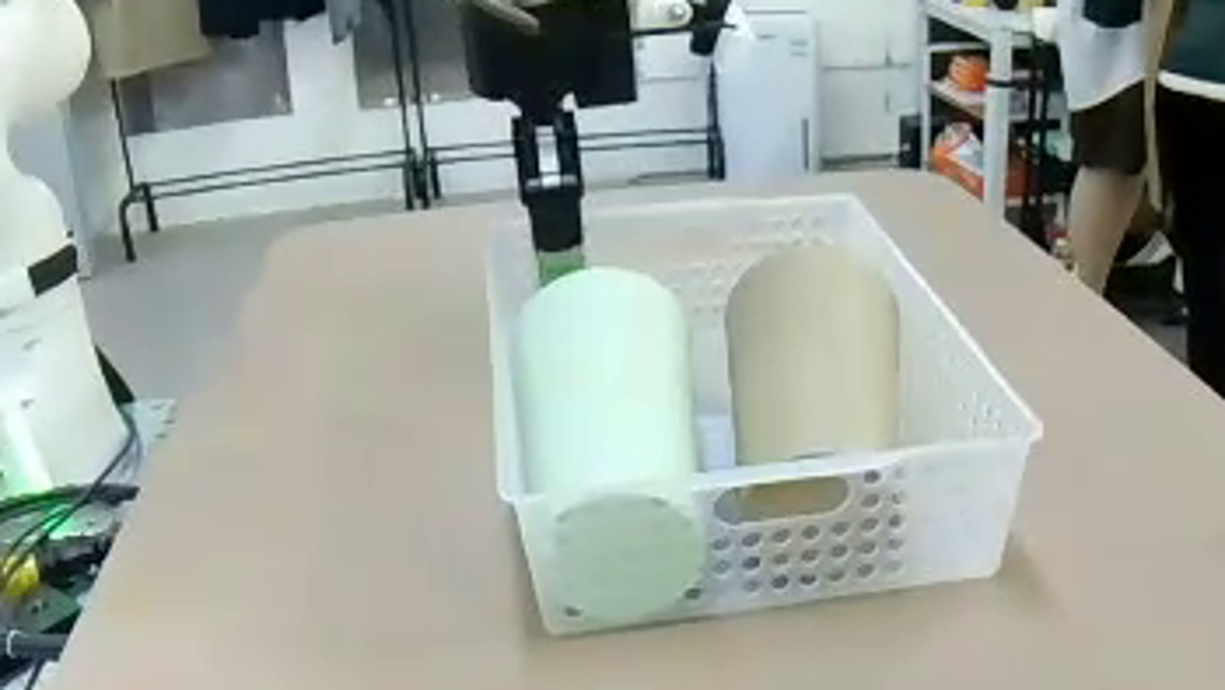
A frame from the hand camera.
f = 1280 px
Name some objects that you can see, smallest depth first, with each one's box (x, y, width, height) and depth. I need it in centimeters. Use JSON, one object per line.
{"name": "white plastic basket", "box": [490, 196, 553, 438], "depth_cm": 49.6}
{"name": "light green cylinder", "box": [514, 266, 193, 357], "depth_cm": 51.7}
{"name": "beige cylinder", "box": [724, 245, 176, 273], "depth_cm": 54.7}
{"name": "white cabinet", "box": [718, 11, 104, 175], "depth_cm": 391.5}

